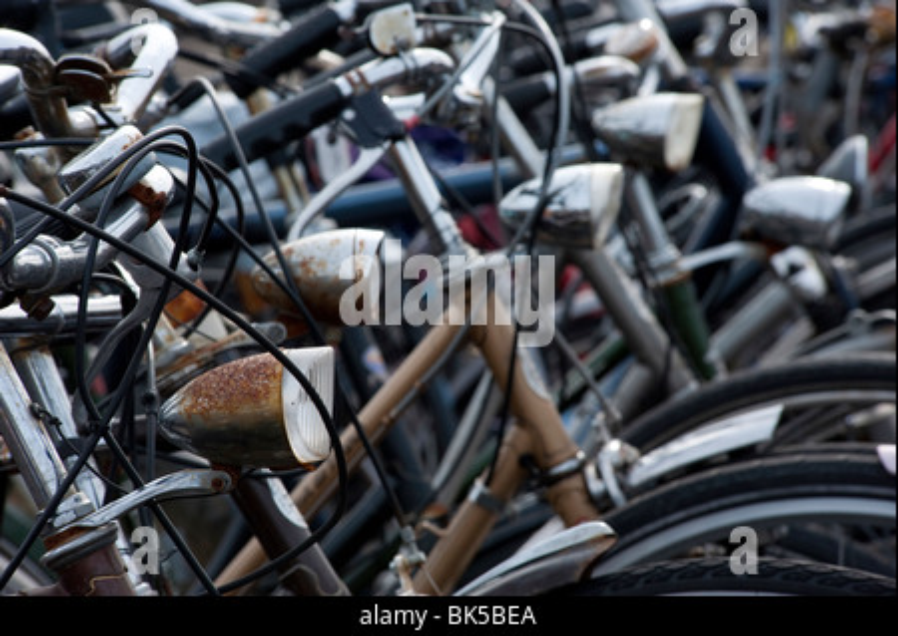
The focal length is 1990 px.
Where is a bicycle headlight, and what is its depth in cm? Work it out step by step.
Position in the image: (254, 411)
Edge pixels: (160, 427), (332, 397)
Size in the image = √((332 - 160)² + (427 - 397)²) = 175 px
Real size ≈ 10.7 cm
Distance from the camera = focal length × real size / size in the image = 1990 × 10.7 / 175 = 121.7 cm
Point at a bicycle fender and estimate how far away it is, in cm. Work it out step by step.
Position in the image: (545, 563)
Edge pixels: (455, 595), (615, 533)
Size in the image = √((615 - 455)² + (595 - 533)²) = 172 px
Real size ≈ 12.3 cm
Distance from the camera = focal length × real size / size in the image = 1990 × 12.3 / 172 = 142.3 cm
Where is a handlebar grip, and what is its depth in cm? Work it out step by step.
Position in the image: (280, 124)
Edge pixels: (208, 158), (344, 94)
Size in the image = √((344 - 208)² + (158 - 94)²) = 150 px
Real size ≈ 11.6 cm
Distance from the camera = focal length × real size / size in the image = 1990 × 11.6 / 150 = 153.9 cm
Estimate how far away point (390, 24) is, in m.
1.54
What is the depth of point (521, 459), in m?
1.62
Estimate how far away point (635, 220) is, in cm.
204.3
